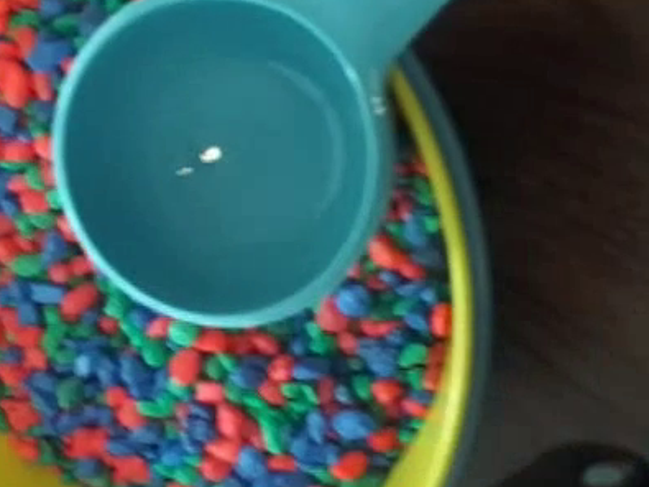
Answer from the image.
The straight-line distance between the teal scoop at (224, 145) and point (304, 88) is 2.0 centimetres.
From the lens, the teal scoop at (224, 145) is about 24.1 centimetres away.
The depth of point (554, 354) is 29.4 centimetres.
